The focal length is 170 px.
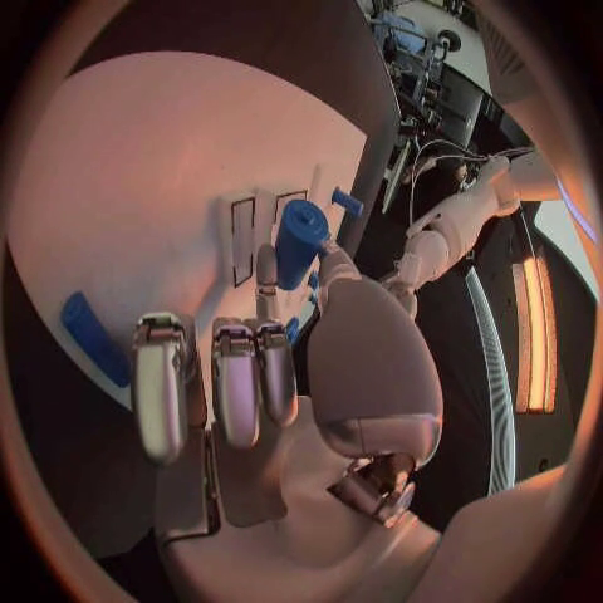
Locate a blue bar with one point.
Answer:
(94,337)

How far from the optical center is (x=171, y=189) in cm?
6.5

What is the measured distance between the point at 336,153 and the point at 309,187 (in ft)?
0.197

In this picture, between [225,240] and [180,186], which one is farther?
[225,240]

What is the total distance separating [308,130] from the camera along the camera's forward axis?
12.3 centimetres

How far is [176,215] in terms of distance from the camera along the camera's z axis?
74 mm

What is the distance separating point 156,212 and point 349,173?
272mm

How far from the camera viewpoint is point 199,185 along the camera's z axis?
7.7 centimetres

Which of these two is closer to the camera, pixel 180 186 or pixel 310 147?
pixel 180 186

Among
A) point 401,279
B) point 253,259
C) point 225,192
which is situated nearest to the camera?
point 225,192

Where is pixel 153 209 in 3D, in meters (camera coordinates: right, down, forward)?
(-0.071, -0.036, 0.061)

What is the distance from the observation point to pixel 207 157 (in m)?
0.073

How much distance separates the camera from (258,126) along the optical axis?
0.282 feet

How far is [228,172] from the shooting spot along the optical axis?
0.088 m

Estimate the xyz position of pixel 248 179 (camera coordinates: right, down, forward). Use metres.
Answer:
(-0.034, -0.067, 0.102)

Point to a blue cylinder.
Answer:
[300,243]

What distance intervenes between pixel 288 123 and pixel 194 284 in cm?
11.9

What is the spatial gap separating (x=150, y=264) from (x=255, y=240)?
0.073 m

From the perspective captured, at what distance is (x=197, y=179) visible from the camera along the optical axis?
74 millimetres
